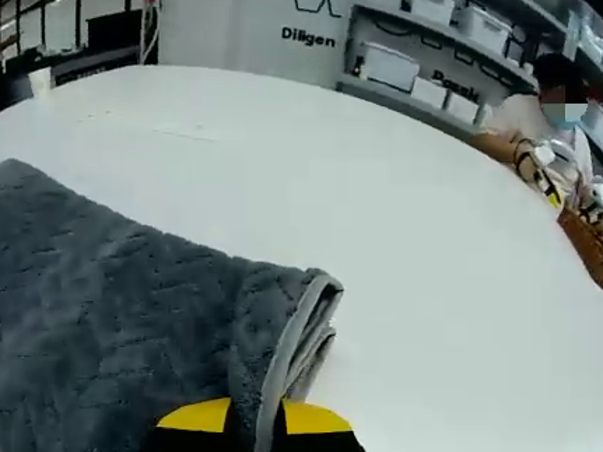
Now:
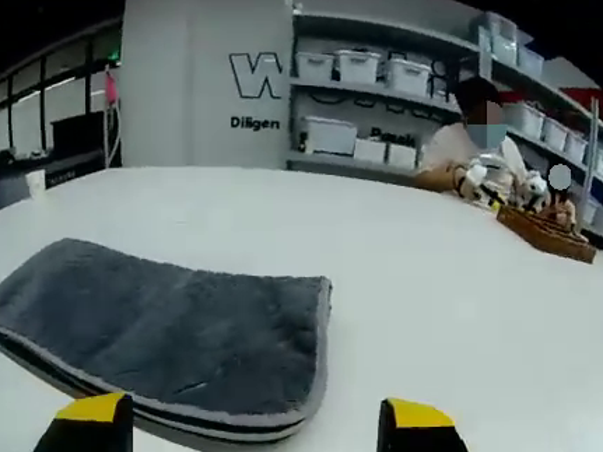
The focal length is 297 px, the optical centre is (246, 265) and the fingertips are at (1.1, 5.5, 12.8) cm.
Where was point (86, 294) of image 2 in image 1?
out of view
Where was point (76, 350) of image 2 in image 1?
out of view
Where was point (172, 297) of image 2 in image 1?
[94, 276]
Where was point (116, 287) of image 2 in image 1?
[29, 245]
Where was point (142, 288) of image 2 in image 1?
[56, 252]
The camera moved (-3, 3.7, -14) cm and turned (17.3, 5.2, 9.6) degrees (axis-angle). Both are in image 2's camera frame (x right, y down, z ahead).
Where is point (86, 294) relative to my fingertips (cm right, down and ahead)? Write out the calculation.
In image 1: out of view, so can't triangulate
Depth ≈ 26.7 cm
Right of the camera ≈ -16.2 cm
Down from the camera ≈ 2.9 cm
Offset = (right, down, depth) - fingertips = (-16.2, 2.9, 26.7) - (1.1, 5.5, 12.8) = (-17.3, -2.6, 13.9) cm
Between the fingers? no
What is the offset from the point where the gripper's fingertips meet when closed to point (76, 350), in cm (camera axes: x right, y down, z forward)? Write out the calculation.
In image 1: out of view, so can't triangulate
Depth ≈ 20.2 cm
Right of the camera ≈ -13.6 cm
Down from the camera ≈ 6.8 cm
Offset = (right, down, depth) - fingertips = (-13.6, 6.8, 20.2) - (1.1, 5.5, 12.8) = (-14.7, 1.3, 7.4) cm
Between the fingers? no
